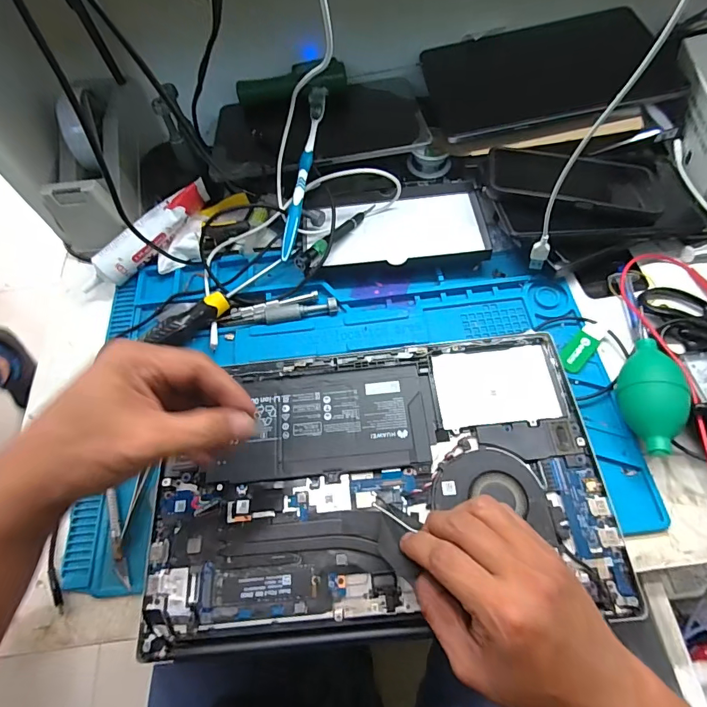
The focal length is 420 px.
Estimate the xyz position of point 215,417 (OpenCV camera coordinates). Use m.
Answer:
(-0.087, 0.041, 0.269)

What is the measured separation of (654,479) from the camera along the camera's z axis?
1.135 ft

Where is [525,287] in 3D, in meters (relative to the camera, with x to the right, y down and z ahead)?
(0.177, -0.068, 0.438)

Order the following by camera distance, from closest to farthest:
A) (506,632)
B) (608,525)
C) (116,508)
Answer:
(506,632)
(608,525)
(116,508)

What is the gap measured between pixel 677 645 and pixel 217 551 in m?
0.352

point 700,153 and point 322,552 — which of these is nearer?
point 322,552

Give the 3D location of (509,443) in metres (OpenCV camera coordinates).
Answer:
(0.129, 0.074, 0.350)

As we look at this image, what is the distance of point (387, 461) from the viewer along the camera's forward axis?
1.148 feet

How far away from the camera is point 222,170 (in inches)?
18.80

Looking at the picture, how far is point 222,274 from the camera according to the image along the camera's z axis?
1.532 ft

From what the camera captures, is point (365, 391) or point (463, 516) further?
point (365, 391)

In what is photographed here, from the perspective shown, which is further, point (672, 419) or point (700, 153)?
point (700, 153)

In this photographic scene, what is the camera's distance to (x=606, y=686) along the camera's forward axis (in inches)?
8.94

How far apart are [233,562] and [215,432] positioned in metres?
0.123

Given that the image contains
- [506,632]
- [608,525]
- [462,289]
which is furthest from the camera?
[462,289]

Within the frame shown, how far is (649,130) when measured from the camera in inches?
19.26

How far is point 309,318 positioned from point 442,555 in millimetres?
255

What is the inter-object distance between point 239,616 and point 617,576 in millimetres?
273

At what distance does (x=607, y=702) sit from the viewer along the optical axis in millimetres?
223

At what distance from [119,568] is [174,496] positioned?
66 mm

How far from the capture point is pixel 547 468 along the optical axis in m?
0.340

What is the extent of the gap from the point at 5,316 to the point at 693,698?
181.4 centimetres

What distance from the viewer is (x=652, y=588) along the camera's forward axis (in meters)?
0.336
